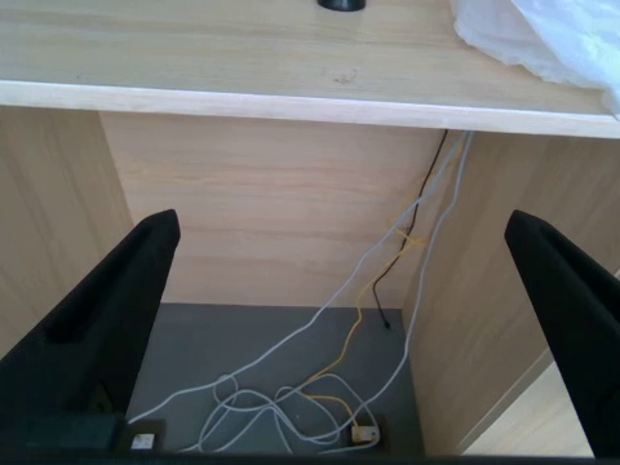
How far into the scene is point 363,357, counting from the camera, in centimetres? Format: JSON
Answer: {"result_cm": 123.0}
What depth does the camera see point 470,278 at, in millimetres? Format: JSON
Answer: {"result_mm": 863}
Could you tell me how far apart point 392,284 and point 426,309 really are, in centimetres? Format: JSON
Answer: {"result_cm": 17.0}
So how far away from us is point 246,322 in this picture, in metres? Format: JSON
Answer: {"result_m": 1.291}
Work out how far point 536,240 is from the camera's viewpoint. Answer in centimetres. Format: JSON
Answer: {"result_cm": 11.9}
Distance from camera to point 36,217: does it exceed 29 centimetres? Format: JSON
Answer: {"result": true}
